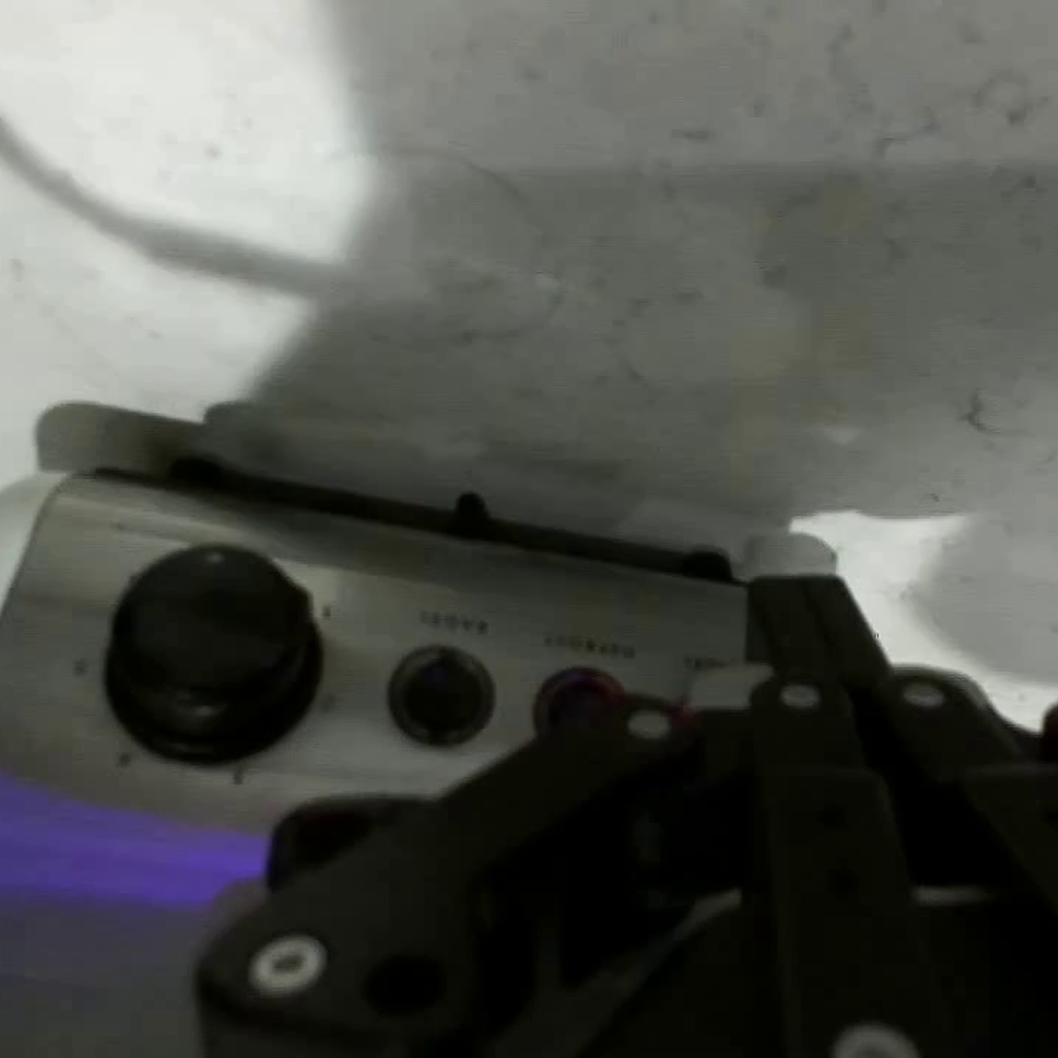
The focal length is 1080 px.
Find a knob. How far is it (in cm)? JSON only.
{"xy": [213, 656], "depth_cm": 15.3}
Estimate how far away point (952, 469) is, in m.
0.19
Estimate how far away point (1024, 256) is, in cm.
15.0
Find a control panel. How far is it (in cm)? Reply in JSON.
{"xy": [341, 757], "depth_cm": 16.1}
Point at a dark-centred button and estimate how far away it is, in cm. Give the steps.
Pixel: (443, 695)
Endpoints: (388, 695), (494, 695)
Apparent size = 494 - 388 = 106 px
Physical size ≈ 1.7 cm
Distance from the camera = focal length * physical size / apparent size = 1080 * 1.7 / 106 = 17.3 cm
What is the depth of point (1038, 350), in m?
0.17
